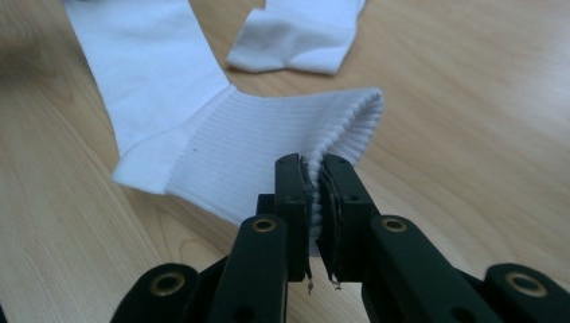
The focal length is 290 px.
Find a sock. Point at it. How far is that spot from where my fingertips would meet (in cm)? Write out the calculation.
Where the fingertips would meet: at (307, 178), depth ≈ 11.2 cm
Sock: at (296, 37), depth ≈ 23.9 cm
Forward = object depth - fingertip depth = 23.9 - 11.2 = 12.7 cm
Right of the fingertips ≈ 0.1 cm
Down from the fingertips ≈ -10.8 cm
Distance = √(forward² + right² + down²) = √(12.7² + 0.1² + (-10.8)²) = 16.7 cm
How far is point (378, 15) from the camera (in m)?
0.262
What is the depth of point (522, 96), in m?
0.207
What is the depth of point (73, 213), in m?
0.198
